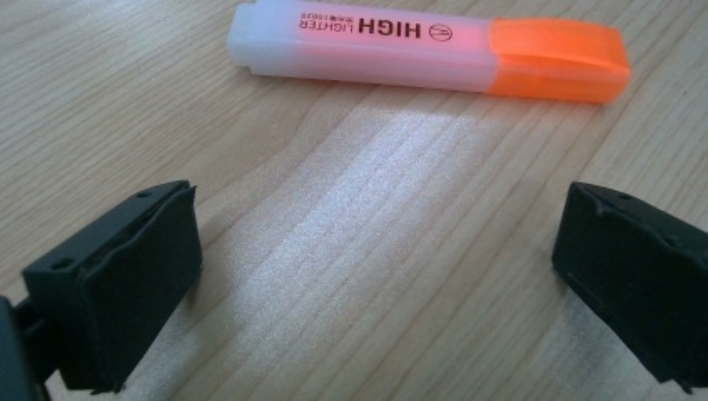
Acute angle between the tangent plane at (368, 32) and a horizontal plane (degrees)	5
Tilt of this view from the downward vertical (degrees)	23
